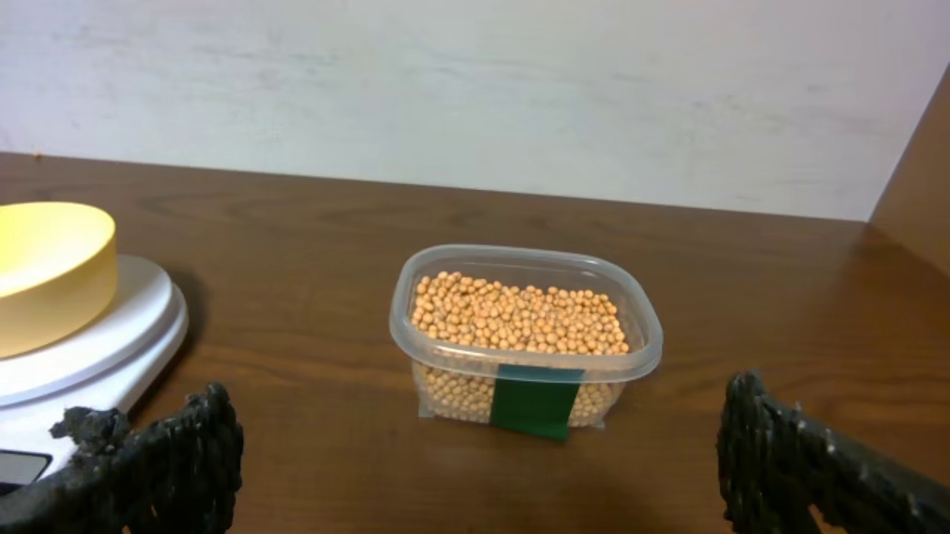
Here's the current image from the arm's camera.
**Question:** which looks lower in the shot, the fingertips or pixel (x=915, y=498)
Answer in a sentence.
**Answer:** Pixel (x=915, y=498) is lower in the shot.

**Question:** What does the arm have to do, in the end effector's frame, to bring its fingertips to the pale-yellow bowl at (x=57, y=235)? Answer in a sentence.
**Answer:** In the gripper's frame, the offset from the fingertips to the pale-yellow bowl at (x=57, y=235) is 27.6 centimeters left, 4.2 centimeters down and 22.2 centimeters forward.

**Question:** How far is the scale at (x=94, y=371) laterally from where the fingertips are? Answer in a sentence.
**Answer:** The side offset from the fingertips to the scale works out to 21.0 centimeters left.

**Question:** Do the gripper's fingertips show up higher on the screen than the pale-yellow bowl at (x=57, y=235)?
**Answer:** No.

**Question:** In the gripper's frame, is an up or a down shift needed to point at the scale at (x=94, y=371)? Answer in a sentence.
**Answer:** In the tool frame, the vertical direction toward the scale at (x=94, y=371) is down.

